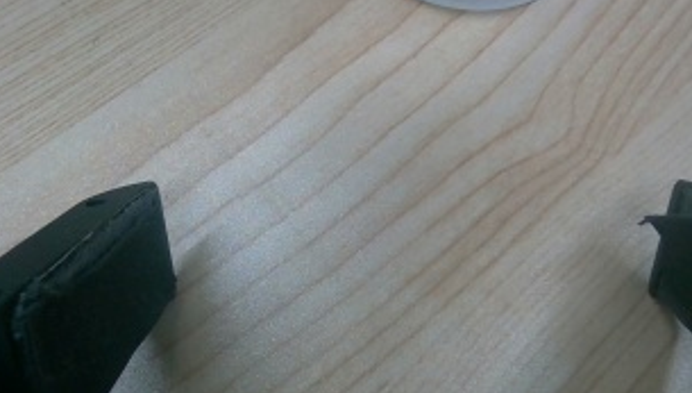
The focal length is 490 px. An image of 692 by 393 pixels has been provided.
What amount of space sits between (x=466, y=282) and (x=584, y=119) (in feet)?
0.162

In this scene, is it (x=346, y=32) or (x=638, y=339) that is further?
(x=346, y=32)

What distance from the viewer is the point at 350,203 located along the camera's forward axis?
10.9 cm

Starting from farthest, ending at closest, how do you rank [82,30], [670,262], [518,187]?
[82,30] → [518,187] → [670,262]

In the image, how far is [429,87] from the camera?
119 mm

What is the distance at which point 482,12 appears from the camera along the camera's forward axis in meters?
0.126

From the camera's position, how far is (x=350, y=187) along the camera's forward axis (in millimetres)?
110

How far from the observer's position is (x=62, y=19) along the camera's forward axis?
0.132 metres

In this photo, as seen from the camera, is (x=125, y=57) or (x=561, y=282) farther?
(x=125, y=57)

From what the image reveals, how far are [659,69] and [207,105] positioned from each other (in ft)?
0.362

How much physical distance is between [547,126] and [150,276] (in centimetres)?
9.0

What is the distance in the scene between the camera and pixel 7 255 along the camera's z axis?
64mm

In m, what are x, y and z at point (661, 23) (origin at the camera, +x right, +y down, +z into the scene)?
(0.081, -0.044, 0.122)

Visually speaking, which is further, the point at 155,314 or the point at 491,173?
the point at 491,173

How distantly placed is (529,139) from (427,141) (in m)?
0.024

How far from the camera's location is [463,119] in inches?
4.52

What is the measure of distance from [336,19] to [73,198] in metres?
0.075

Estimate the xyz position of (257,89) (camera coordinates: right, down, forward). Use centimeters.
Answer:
(-2.1, -2.6, 12.1)

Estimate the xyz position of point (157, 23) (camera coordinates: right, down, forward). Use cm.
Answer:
(-4.8, -4.4, 13.0)

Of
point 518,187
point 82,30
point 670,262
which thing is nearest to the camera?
point 670,262

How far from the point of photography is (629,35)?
0.121 meters

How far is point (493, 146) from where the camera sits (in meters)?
0.112

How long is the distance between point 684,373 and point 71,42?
15.9cm
